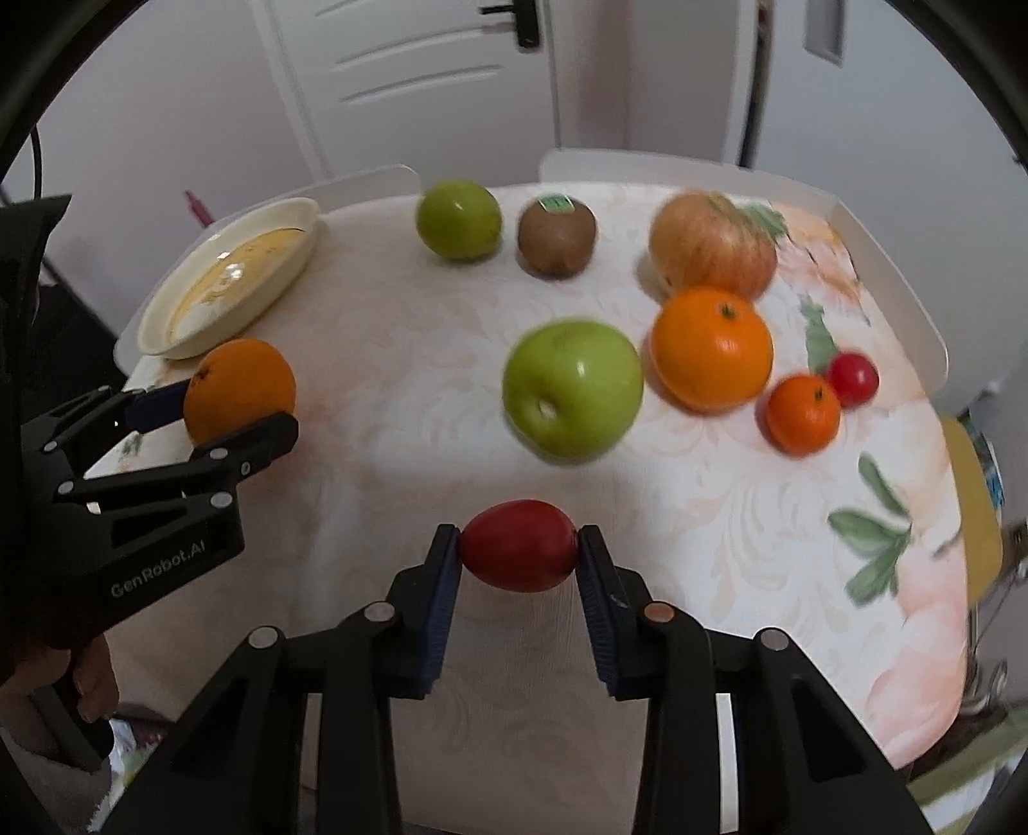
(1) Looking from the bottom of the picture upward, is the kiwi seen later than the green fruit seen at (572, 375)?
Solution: yes
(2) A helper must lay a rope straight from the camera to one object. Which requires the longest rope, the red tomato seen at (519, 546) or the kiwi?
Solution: the kiwi
